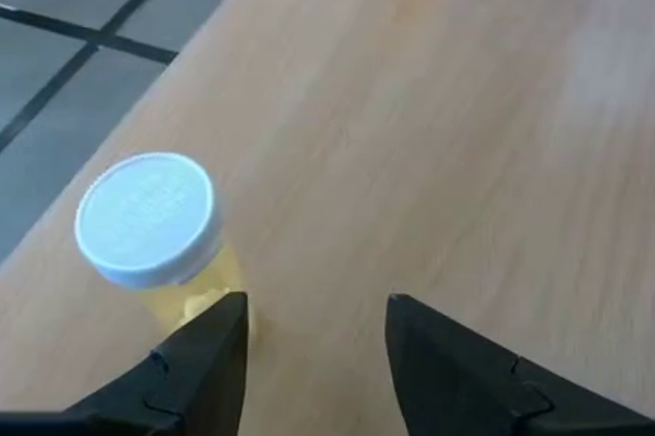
i need the depth for the yellow bottle
Answer:
8.5cm.
The yellow bottle — how much sideways and how much up or down to line up?
Answer:
3.3cm to the left, 2.6cm up.
